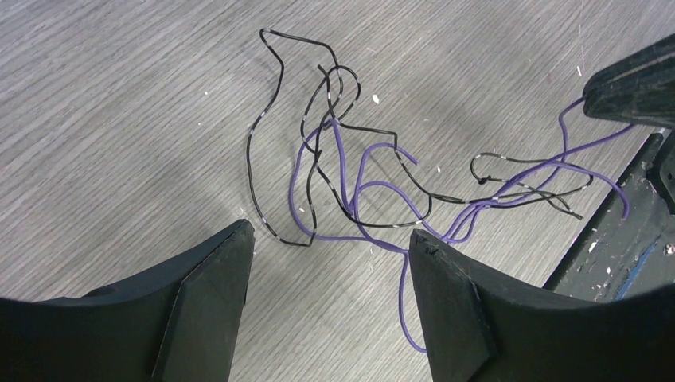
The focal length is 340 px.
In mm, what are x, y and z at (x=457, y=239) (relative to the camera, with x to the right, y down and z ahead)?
(80, 32, 230)

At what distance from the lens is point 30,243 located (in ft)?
0.489

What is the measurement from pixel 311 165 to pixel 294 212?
0.092 feet

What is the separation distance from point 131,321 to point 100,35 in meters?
0.155

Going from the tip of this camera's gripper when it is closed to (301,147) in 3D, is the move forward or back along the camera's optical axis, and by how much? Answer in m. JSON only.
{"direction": "forward", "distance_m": 0.042}

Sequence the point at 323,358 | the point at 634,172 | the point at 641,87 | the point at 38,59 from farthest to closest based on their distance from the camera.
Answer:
1. the point at 634,172
2. the point at 323,358
3. the point at 38,59
4. the point at 641,87

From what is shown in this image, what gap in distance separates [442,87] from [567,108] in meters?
0.116

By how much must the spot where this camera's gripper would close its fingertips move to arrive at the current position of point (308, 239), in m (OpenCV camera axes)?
(-0.013, 0.008, 0.044)

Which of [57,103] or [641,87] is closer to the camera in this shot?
[641,87]

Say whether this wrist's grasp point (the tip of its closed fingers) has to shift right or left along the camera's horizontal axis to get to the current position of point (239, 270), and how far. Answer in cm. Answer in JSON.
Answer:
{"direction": "left", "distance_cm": 3.3}

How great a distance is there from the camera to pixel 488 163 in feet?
0.785

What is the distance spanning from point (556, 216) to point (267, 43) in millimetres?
243

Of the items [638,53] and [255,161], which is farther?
[255,161]

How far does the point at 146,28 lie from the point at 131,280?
0.136 metres

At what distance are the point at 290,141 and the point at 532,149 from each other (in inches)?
7.20

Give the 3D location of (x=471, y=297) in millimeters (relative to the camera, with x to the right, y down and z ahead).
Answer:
(32, 25, 82)

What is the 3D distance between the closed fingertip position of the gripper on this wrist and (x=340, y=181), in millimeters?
57

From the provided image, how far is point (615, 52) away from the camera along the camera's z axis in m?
0.289

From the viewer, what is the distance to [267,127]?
0.185 meters

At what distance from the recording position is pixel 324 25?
19.7cm

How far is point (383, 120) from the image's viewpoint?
8.28 inches

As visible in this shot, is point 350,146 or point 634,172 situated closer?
point 350,146

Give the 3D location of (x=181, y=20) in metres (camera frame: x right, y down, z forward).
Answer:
(-0.078, -0.086, 0.171)

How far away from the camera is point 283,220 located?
189mm

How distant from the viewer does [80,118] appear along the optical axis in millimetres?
155

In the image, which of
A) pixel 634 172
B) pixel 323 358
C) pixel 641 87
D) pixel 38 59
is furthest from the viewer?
pixel 634 172

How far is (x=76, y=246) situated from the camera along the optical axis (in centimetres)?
15.5
